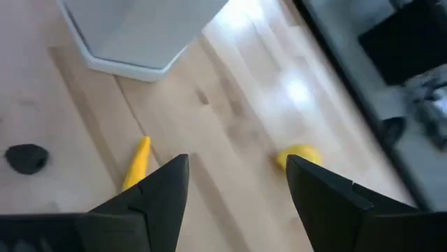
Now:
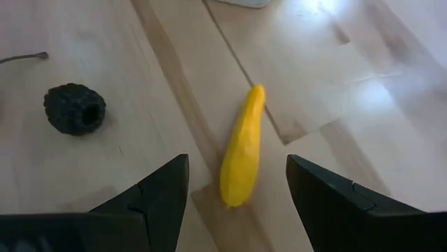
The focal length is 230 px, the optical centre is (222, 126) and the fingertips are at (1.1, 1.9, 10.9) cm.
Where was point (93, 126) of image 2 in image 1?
[41, 168]
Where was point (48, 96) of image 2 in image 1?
[9, 151]
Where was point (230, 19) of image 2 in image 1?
[133, 89]
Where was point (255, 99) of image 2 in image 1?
[144, 145]
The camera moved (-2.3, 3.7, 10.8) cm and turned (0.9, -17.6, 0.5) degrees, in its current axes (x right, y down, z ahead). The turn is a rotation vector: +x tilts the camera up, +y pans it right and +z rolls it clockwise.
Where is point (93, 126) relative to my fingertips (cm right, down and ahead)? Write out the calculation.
Same point in image 1: (41, 168)
Lens distortion: too large to triangulate
Depth by eye ≈ 10.7 cm
Right of the camera = (x - centre x) · depth / focal length = (93 - 222) · 10.7 / 230 = -6.0 cm
Down from the camera = (y - centre y) · depth / focal length = (126 - 126) · 10.7 / 230 = 0.0 cm
From the fingertips = (right, down, depth) - fingertips = (-6.0, 0.0, 10.7) - (1.1, 1.9, 10.9) = (-7.1, -1.9, -0.2) cm
Would closing now pinch that exact spot? no
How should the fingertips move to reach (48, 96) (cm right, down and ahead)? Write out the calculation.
Same point in image 1: (9, 151)
Lens distortion: small
Without the rotation = (9, 151) rotated by (-0.9, 17.6, -0.5) degrees = (114, 151)
Disparity in x = 114 - 48 = 66 px
Pixels from centre = 114 - 222 = -108 px
Depth = (focal length · move right - pixels from centre · move ahead) / disparity = (230 · (-2.3) - (-108) · 10.8) / 66 = (-529 - (-1166.4)) / 66 = 637.4 / 66 = 9.7 cm
Right of the camera ≈ -7.5 cm
Down from the camera ≈ -1.3 cm
From the fingertips = (right, down, depth) - fingertips = (-7.5, -1.3, 9.7) - (1.1, 1.9, 10.9) = (-8.6, -3.2, -1.2) cm
Would closing now pinch that exact spot? no
